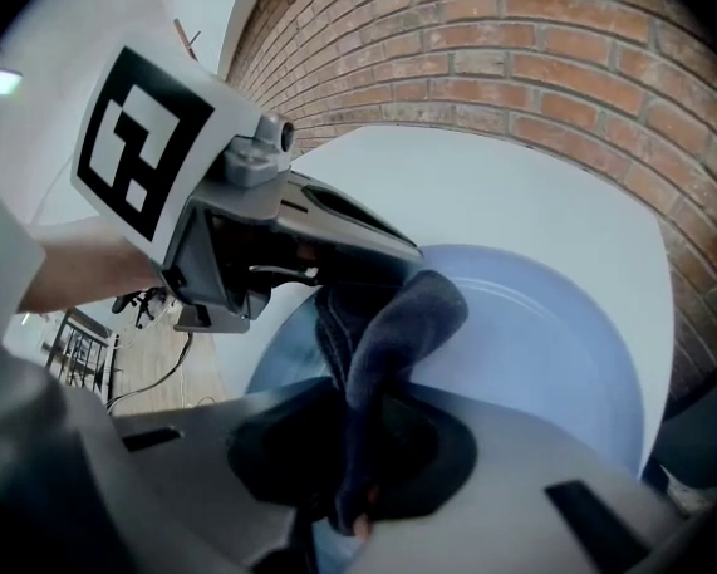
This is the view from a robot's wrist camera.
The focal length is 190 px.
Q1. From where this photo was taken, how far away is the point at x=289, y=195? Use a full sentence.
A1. The distance from the camera to the point at x=289, y=195 is 8.6 cm.

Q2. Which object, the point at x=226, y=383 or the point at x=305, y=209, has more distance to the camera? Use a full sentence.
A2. Comparing how far the point at x=226, y=383 and the point at x=305, y=209 are from the camera, the farther is the point at x=226, y=383.

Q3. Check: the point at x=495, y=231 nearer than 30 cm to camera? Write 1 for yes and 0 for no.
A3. 1

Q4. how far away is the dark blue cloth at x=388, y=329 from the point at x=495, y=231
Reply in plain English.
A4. Straight-line distance, the point at x=495, y=231 to the dark blue cloth at x=388, y=329: 17.5 cm.

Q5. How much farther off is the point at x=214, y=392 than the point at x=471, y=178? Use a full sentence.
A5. The point at x=214, y=392 is farther from the camera than the point at x=471, y=178 by 78.8 cm.

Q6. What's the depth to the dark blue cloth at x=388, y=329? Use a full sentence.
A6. In camera coordinates, the dark blue cloth at x=388, y=329 has a depth of 9.9 cm.

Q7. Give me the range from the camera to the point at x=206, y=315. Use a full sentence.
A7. The point at x=206, y=315 is at a depth of 11.4 cm.

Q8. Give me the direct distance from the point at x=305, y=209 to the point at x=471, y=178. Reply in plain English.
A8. Straight-line distance, the point at x=305, y=209 to the point at x=471, y=178: 27.7 cm.

